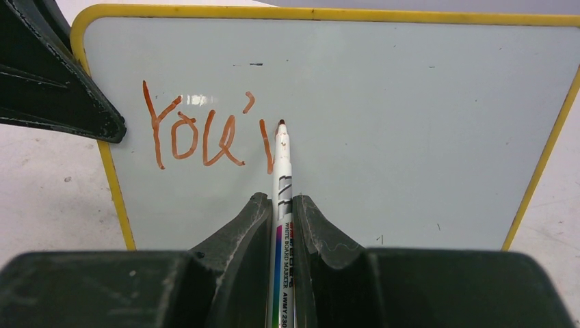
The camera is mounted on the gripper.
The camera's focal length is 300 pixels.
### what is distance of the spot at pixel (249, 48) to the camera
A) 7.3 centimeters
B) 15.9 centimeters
B) 15.9 centimeters

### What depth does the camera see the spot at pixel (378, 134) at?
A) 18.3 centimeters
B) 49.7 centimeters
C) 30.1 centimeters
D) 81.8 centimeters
A) 18.3 centimeters

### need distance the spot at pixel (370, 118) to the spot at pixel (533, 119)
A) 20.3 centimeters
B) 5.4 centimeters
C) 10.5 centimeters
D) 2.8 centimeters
C) 10.5 centimeters

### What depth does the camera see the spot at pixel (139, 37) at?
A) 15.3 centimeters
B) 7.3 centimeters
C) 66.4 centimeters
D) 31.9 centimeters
A) 15.3 centimeters

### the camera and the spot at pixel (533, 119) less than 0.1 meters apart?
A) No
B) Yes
A) No

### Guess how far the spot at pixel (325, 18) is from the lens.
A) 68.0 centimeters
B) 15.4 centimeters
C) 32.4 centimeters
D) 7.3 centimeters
B) 15.4 centimeters

